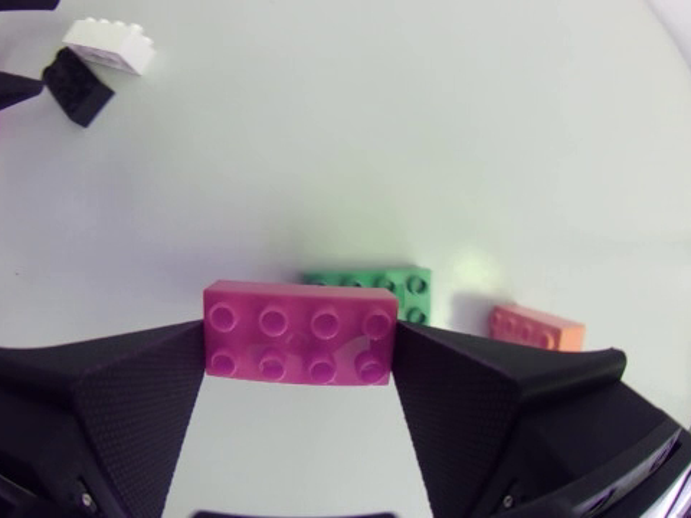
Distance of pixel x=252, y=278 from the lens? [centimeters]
16.9 centimeters.
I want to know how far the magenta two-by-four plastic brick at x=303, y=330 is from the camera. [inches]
4.2 inches.
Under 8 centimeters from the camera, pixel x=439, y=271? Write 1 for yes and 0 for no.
0
